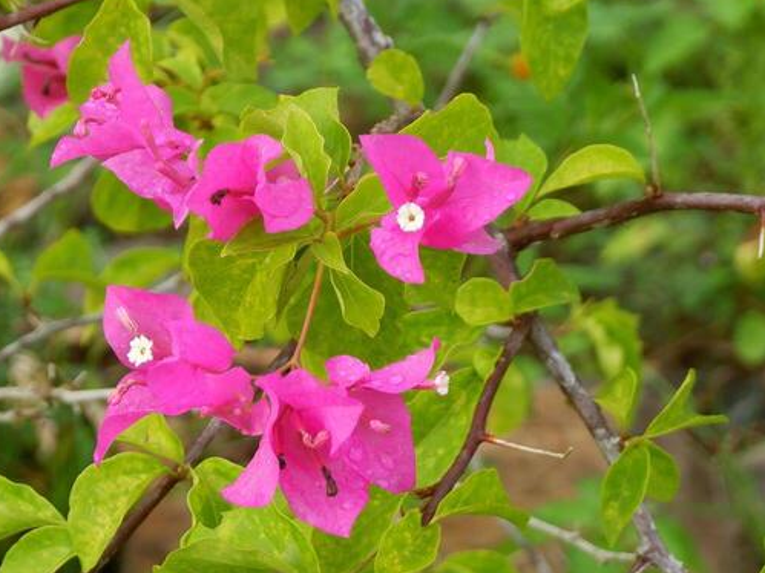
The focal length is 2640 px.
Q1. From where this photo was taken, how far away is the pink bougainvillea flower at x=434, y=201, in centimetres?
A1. 66.9 cm

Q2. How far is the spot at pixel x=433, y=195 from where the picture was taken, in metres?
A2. 0.668 m

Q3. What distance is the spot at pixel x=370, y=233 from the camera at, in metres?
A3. 0.672 m

